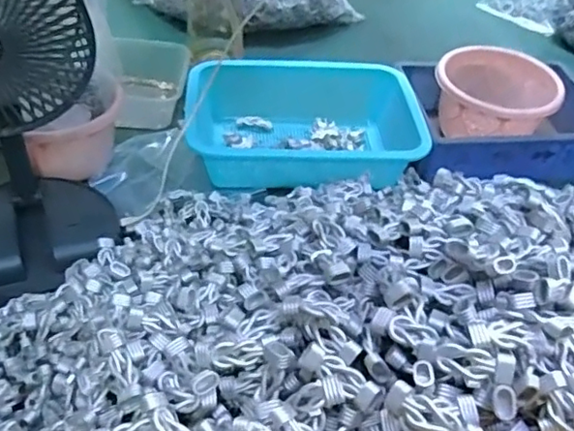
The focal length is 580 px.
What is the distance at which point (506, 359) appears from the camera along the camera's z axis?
269 mm

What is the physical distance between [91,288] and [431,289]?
24.9cm

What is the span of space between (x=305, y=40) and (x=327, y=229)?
2.081 ft

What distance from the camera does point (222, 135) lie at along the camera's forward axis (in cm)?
72.8

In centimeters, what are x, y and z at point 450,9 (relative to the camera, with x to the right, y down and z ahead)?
(29.4, -36.7, 109.0)

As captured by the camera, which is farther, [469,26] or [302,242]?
[469,26]

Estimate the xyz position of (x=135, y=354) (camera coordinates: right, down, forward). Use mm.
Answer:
(-90, 82, 336)

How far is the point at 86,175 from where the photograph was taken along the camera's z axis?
636 mm

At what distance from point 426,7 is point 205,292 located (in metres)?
0.88

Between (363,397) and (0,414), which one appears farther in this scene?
(0,414)

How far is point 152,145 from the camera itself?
696 millimetres

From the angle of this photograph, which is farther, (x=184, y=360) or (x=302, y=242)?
(x=302, y=242)

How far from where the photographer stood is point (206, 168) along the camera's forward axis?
65.3cm

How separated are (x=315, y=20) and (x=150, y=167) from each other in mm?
399

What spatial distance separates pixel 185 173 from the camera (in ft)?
2.14

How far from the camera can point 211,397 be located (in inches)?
12.16

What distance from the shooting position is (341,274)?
1.119 feet

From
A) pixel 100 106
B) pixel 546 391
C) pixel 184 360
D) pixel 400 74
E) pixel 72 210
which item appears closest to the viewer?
pixel 546 391

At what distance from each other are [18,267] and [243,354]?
0.31 metres

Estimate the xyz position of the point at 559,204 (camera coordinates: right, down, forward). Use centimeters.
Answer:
(18.8, -0.6, 40.5)

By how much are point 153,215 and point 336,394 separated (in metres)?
0.38

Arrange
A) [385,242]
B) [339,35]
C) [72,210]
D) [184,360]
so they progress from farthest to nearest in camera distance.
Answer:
[339,35]
[72,210]
[385,242]
[184,360]

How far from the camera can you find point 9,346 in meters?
0.43
